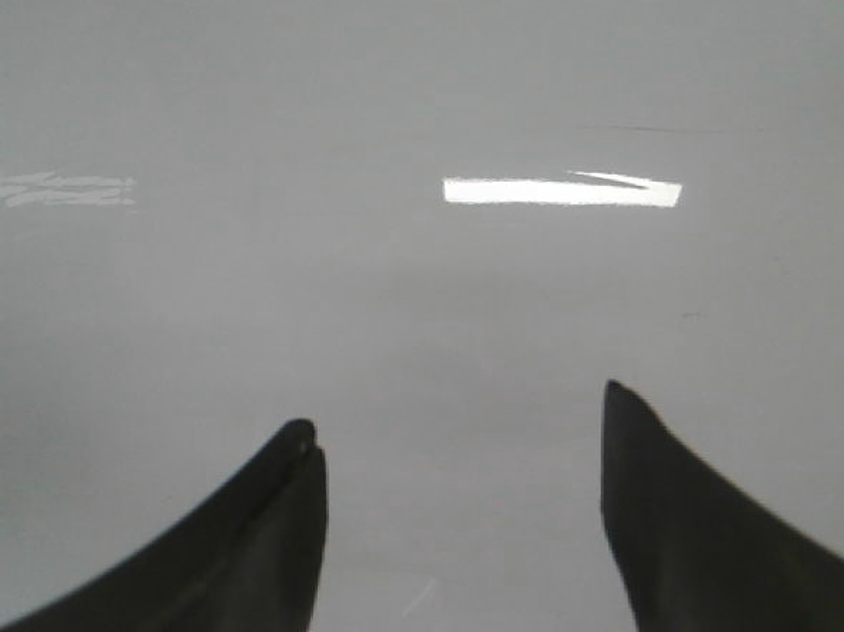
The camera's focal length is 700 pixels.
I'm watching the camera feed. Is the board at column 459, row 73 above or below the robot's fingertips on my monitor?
Above
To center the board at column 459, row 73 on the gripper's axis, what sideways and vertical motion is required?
0.002 m to the left; 0.038 m up
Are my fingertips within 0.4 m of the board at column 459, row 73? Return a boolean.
True
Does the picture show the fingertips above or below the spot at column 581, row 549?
Above
